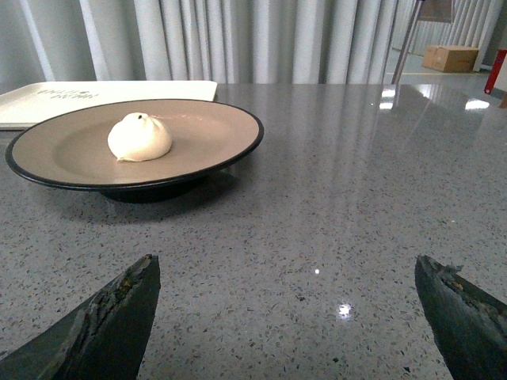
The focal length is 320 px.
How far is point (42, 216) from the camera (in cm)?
25.8
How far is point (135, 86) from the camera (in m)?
0.654
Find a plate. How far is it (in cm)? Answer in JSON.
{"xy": [64, 153], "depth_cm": 29.8}
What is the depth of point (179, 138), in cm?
34.9
